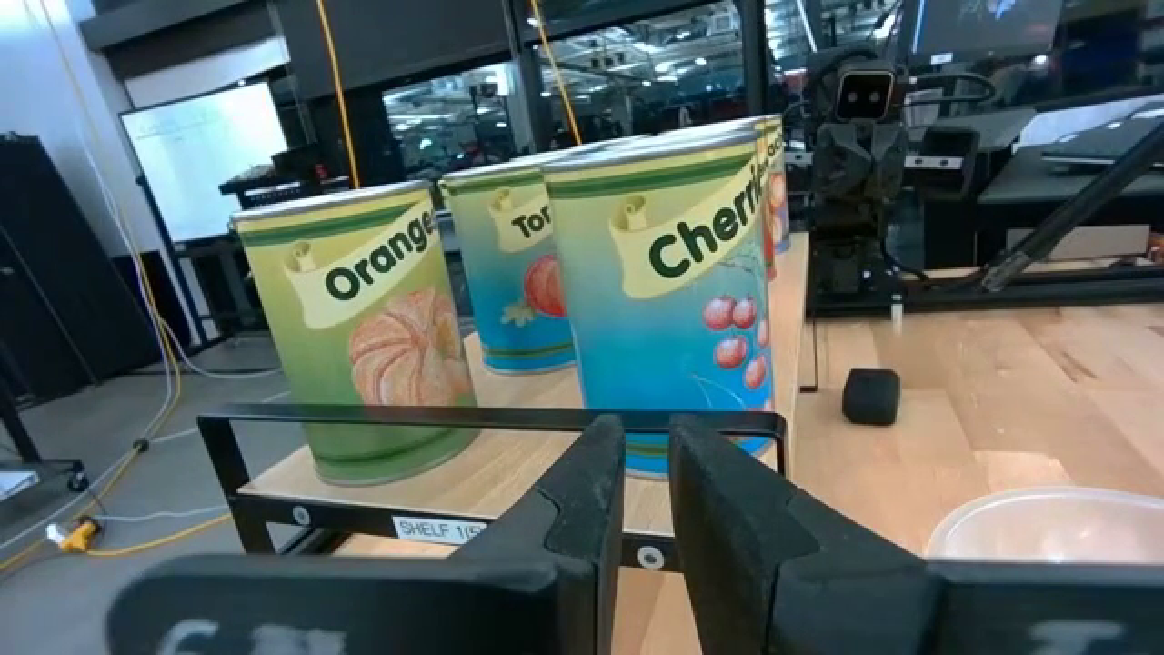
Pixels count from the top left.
Which way must the small black block located at x=870, y=401 move to reach the can located at x=657, y=206, left or right?
left
Is the small black block located at x=870, y=401 too wide to fit between gripper fingers that open to 2 centimeters? Answer yes or no.
yes
Which way, up or down in the image, would the lid located at x=337, y=199 have to slide to end up at the small black block located at x=870, y=401?
down
To reach the lid located at x=337, y=199, does the small black block located at x=870, y=401 need to go left or right, judging by the image?
left
